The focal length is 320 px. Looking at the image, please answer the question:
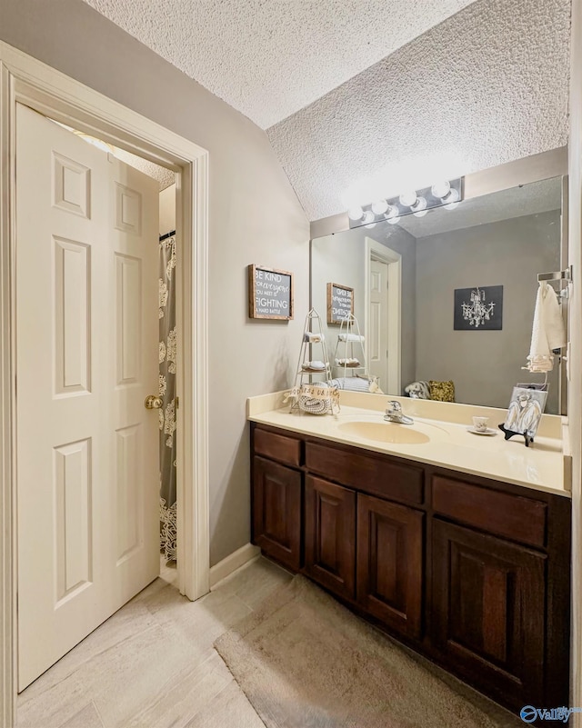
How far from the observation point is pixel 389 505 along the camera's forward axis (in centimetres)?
127

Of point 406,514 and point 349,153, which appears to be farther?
point 349,153

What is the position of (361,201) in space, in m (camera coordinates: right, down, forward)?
(0.42, -0.98, 1.93)

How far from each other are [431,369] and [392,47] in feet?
4.79

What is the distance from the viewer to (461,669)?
1.12m

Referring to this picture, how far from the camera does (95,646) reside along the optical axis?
50.9 inches

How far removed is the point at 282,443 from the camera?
1648 millimetres

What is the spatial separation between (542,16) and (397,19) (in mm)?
496

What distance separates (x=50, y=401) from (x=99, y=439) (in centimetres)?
27

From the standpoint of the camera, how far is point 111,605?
1.44 metres

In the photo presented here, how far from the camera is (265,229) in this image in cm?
186

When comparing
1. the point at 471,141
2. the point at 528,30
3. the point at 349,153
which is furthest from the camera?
the point at 349,153

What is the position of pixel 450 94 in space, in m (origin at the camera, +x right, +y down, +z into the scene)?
(0.70, -1.18, 1.41)

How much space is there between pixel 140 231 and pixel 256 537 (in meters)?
1.72

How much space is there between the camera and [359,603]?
1.37 metres

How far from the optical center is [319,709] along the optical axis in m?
1.08

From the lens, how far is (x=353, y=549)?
139cm

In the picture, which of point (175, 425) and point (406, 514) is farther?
point (175, 425)

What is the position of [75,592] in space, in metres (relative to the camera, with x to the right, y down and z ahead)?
(-0.87, 0.92, 1.30)

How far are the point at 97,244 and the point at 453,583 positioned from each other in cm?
188

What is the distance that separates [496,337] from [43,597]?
218 centimetres

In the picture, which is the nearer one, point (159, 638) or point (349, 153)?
point (159, 638)

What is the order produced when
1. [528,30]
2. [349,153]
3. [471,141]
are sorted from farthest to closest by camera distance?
[349,153] > [471,141] > [528,30]
